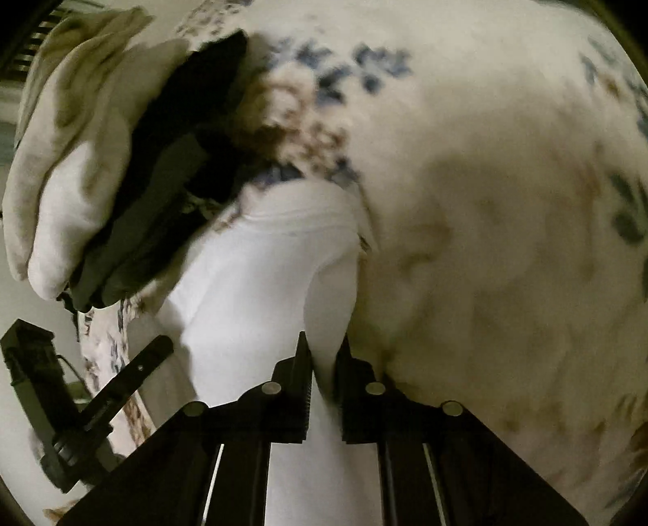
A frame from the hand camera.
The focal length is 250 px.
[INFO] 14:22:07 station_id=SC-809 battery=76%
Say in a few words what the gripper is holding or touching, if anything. a white garment
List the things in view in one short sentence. There is a white garment, a pile of folded cream and dark clothes, a floral blanket, black gripper jaws and a black mechanical device at the left.
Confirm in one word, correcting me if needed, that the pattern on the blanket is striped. Floral
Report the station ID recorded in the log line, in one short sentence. The station ID is SC-809.
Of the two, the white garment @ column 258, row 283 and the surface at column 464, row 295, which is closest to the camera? the surface at column 464, row 295
